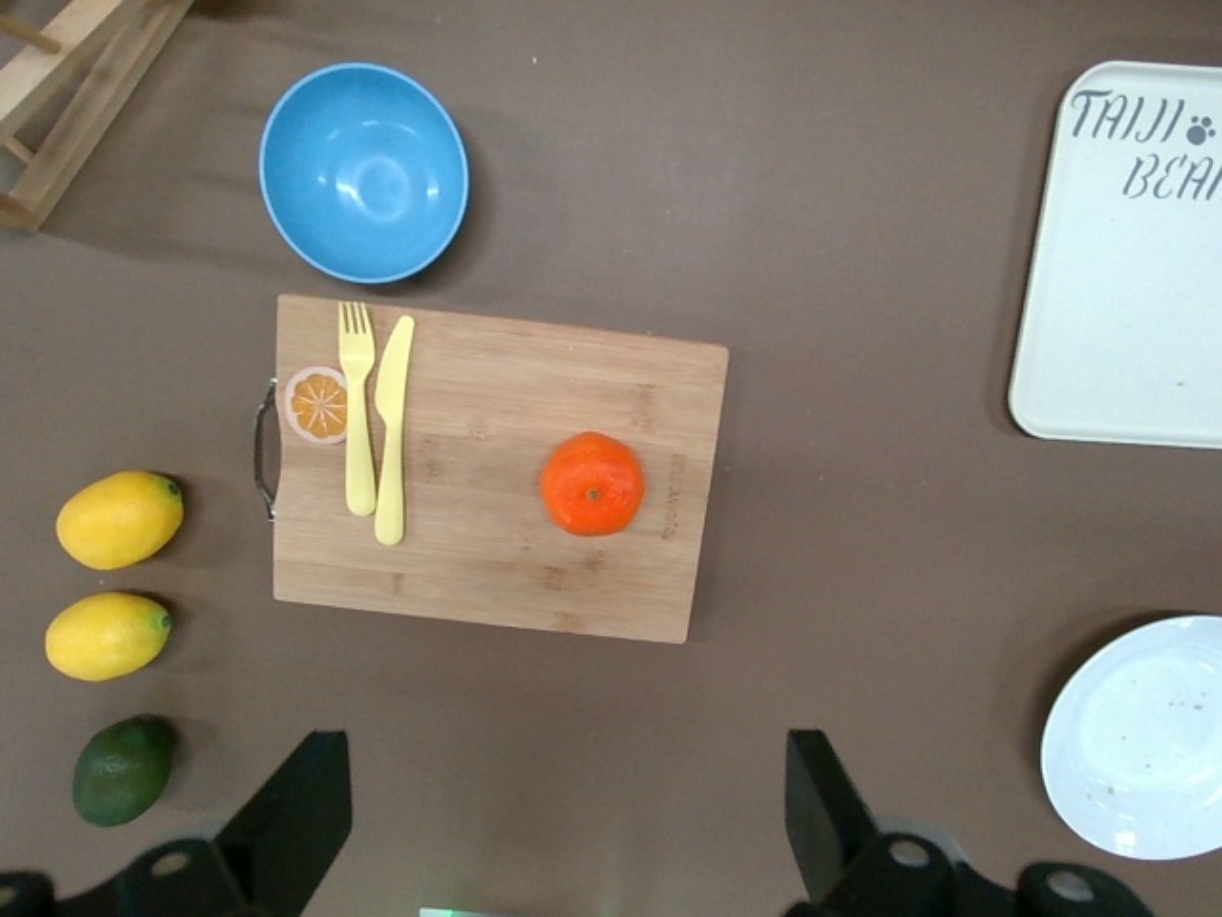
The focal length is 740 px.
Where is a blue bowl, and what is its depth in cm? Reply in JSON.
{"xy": [363, 157], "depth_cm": 50.7}
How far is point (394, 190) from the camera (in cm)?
51.4
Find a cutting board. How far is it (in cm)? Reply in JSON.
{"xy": [503, 390], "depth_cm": 54.7}
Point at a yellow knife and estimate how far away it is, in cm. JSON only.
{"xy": [392, 373], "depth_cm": 54.0}
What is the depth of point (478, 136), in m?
0.521
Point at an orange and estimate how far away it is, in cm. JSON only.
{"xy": [592, 486], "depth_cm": 50.4}
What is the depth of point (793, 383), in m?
0.563
